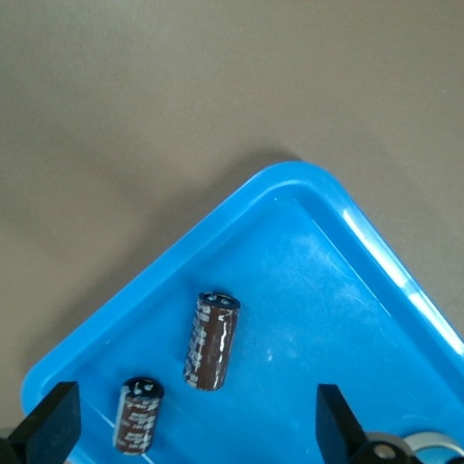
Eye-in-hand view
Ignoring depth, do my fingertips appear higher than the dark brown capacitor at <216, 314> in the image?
Nope.
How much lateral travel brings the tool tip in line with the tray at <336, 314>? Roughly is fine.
0.09m right.
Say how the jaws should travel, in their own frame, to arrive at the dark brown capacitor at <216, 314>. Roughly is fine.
0.01m right, then 0.02m up, then 0.09m forward.
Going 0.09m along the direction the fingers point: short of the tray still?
Yep.
